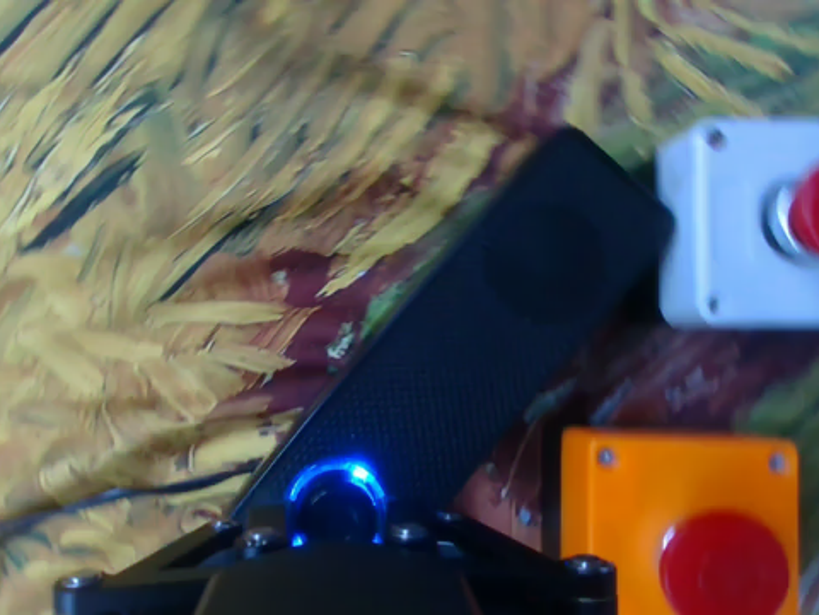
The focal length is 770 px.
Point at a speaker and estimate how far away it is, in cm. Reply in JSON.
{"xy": [540, 270], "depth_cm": 27.3}
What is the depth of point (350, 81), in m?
0.335
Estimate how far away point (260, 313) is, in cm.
32.9
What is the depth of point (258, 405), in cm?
32.6
